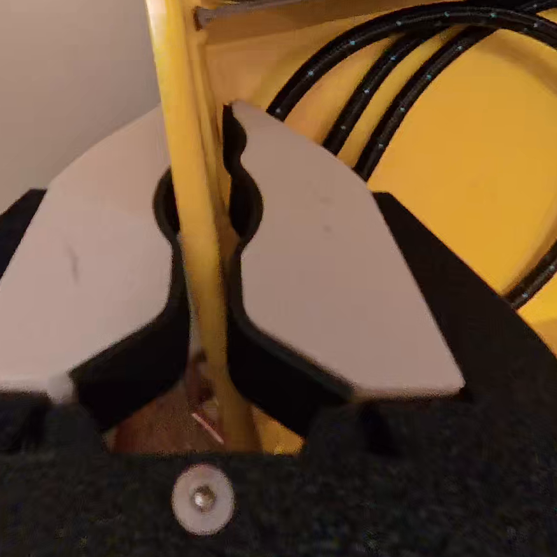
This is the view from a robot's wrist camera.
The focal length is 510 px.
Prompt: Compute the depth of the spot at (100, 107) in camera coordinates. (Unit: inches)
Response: ~7.1 inches

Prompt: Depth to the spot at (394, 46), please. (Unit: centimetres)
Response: ~16.6 centimetres

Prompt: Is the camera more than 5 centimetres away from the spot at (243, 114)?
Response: Yes

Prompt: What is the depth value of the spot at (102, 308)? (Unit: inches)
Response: ~2.9 inches

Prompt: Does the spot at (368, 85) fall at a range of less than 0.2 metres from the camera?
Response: Yes

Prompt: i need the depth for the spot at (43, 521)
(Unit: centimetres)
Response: ~5.2 centimetres

